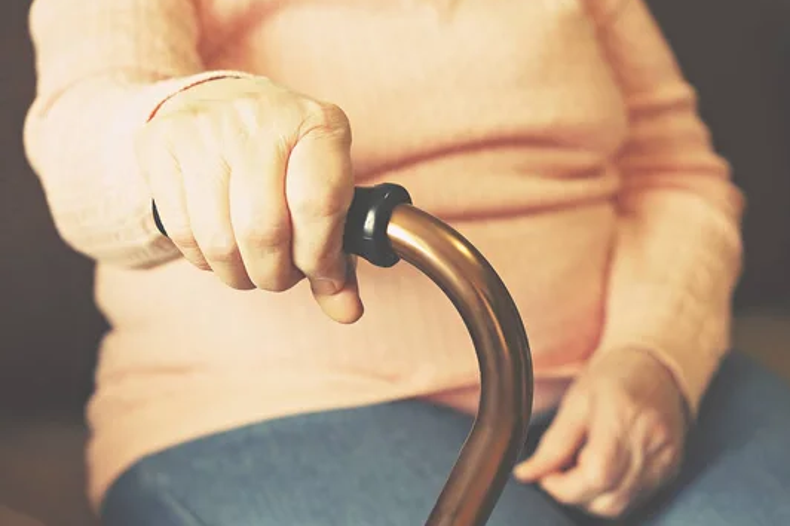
Q1. Ignore everything else; how wide is the black rubber grip on cane?
A1. Around 0.029 m.

Q2. What's the camera's distance to the black rubber grip on cane?
A2. Around 0.622 m.

